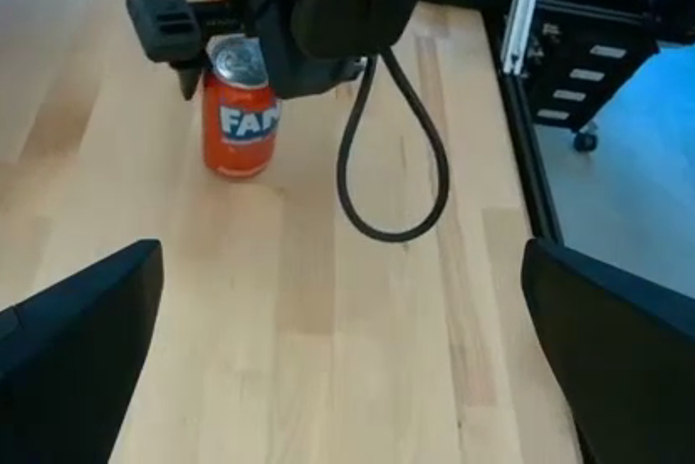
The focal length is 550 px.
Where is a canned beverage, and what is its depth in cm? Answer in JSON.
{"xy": [239, 96], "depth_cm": 40.0}
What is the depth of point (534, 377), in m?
0.427
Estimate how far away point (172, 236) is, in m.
0.452
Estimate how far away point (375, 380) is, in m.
0.408
